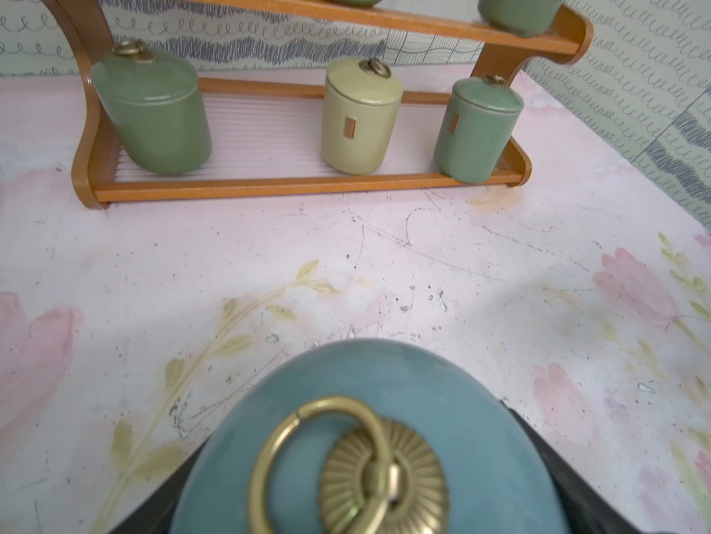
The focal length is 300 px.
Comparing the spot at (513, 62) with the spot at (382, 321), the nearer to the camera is the spot at (382, 321).
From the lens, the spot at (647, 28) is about 0.506 m away.
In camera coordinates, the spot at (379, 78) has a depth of 0.284 m.
